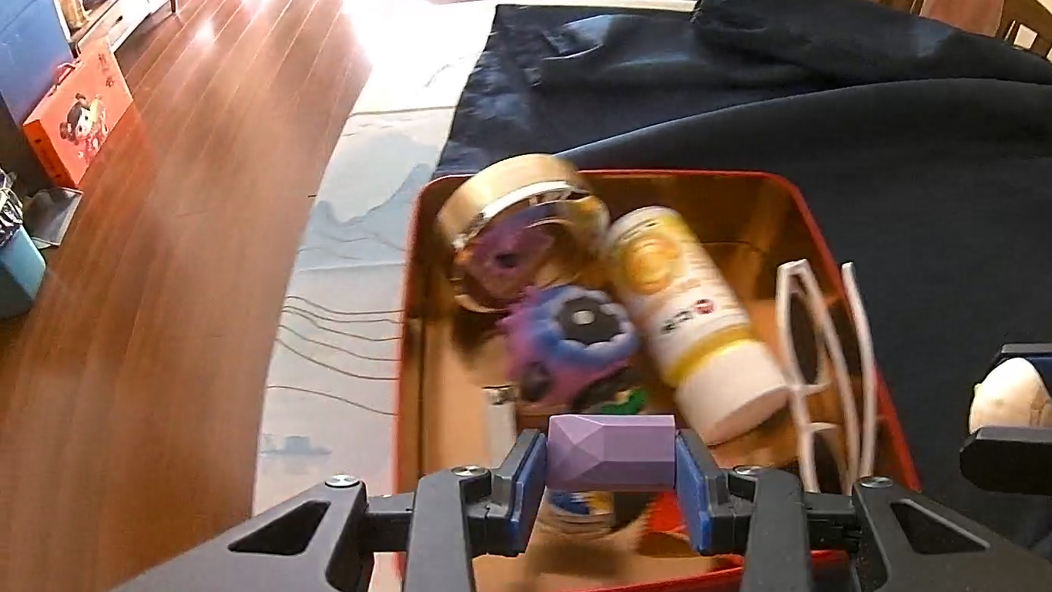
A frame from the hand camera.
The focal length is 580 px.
> Which is at less depth: the purple faceted block or the yellow bottle?
The purple faceted block
> need width of the yellow bottle
Answer in cm.
Roughly 4.3 centimetres
> what is distance between the purple faceted block near [611, 453] and the red tin near [807, 227]
Answer in cm.
Roughly 16.5 centimetres
> Distance of the gold round tin near [523, 224] relative to the yellow bottle near [692, 317]? Answer in cm.
Roughly 7.8 centimetres
